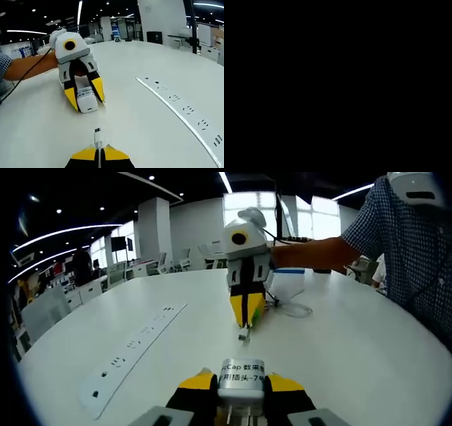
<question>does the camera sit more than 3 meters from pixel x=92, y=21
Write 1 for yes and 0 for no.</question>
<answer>1</answer>
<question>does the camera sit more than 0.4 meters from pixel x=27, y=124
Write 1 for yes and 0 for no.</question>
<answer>0</answer>
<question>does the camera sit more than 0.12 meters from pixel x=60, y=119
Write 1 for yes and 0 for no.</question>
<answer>1</answer>
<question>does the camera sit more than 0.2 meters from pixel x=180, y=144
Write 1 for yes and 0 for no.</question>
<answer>0</answer>
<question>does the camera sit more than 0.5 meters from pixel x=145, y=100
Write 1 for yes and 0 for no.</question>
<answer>0</answer>
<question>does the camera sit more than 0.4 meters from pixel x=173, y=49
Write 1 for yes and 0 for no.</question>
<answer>1</answer>
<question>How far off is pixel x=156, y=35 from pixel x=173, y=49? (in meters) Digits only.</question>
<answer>1.95</answer>
